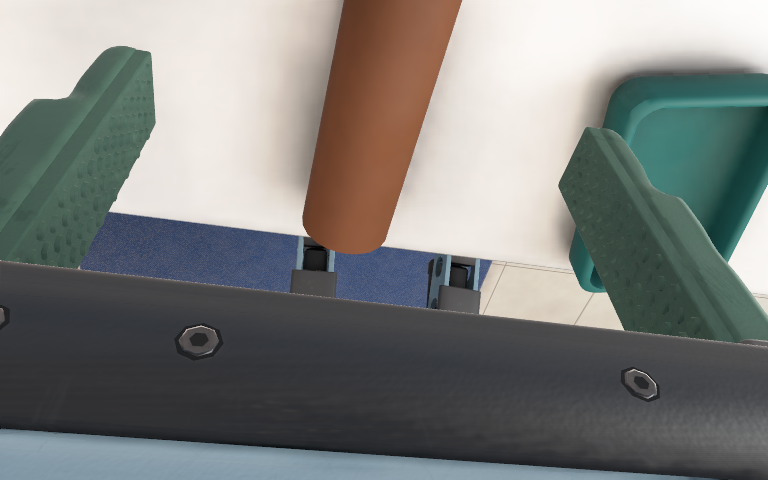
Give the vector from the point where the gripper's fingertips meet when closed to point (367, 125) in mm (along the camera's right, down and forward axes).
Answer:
(-4, -16, 81)

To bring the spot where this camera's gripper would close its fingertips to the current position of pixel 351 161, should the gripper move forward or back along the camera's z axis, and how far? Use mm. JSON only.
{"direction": "forward", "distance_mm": 92}

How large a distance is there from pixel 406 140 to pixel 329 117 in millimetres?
34

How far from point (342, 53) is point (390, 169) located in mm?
52

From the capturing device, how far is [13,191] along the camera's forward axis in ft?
0.29

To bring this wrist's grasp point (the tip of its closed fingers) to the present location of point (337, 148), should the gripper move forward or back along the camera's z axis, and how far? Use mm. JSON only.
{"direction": "forward", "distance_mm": 92}

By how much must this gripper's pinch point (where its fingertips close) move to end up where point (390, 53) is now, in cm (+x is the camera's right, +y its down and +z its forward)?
(0.5, -3.9, 6.1)

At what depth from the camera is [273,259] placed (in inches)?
60.28

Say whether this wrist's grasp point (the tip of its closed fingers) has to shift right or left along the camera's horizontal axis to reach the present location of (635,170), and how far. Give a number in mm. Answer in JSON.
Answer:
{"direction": "right", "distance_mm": 63}

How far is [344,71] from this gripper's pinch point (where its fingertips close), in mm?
83

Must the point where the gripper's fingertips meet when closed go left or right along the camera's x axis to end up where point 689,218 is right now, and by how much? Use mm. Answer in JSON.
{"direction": "right", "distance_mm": 69}

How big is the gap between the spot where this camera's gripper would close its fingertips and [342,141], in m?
0.09

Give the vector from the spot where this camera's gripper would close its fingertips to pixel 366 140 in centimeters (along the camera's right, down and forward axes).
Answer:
(-0.5, -1.1, 8.5)

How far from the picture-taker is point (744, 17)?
0.25 meters

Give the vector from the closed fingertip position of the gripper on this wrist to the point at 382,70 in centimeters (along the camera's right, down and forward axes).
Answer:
(0.2, -3.4, 6.6)

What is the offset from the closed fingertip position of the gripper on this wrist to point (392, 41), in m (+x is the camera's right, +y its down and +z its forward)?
(0.006, -0.042, 0.058)

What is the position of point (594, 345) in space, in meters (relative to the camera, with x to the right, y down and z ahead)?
(0.026, 0.013, 0.071)

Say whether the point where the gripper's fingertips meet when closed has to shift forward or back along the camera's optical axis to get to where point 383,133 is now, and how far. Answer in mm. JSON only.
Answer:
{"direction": "forward", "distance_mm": 83}

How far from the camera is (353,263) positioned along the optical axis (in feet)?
5.09

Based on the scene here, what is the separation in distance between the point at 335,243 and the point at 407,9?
0.369 feet
